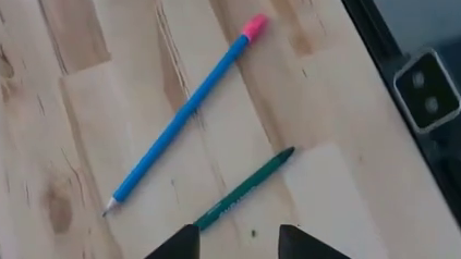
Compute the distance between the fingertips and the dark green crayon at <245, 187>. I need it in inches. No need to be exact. 5
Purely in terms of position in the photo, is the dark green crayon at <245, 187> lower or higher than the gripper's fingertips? higher
